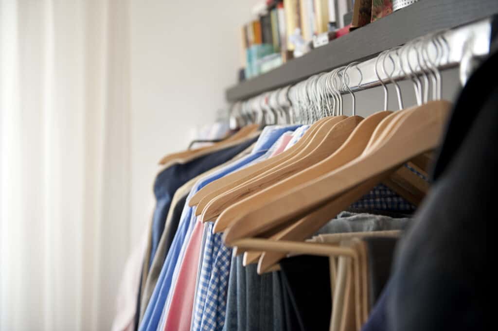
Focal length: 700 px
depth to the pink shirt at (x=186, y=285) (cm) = 123
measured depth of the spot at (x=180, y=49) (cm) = 228
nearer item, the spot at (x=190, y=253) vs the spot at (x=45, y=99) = spot at (x=190, y=253)
